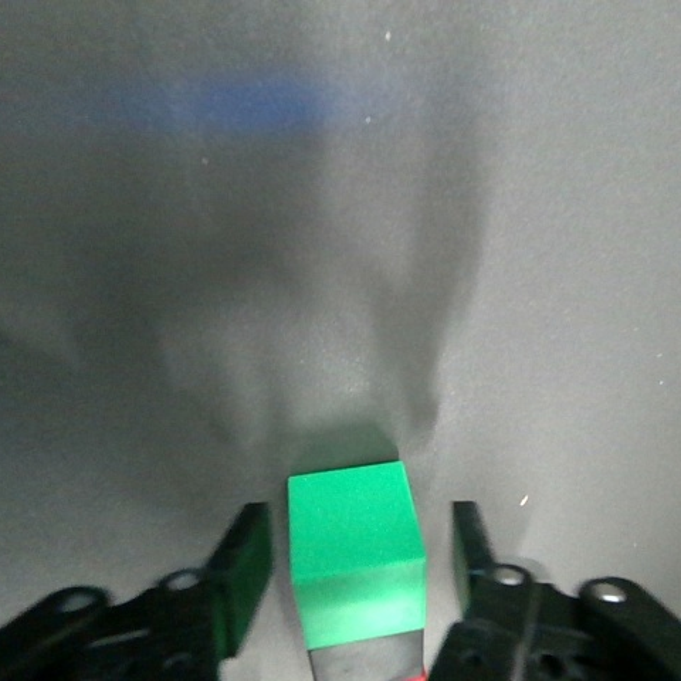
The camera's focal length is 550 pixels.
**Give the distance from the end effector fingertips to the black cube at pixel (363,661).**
1.1 in from the fingertips.

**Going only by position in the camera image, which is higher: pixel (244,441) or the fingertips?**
Pixel (244,441) is higher in the camera image.

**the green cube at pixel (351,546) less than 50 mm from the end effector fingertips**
yes

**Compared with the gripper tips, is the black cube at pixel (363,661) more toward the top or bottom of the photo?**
The black cube at pixel (363,661) is nearer the bottom of the photo than the gripper tips.

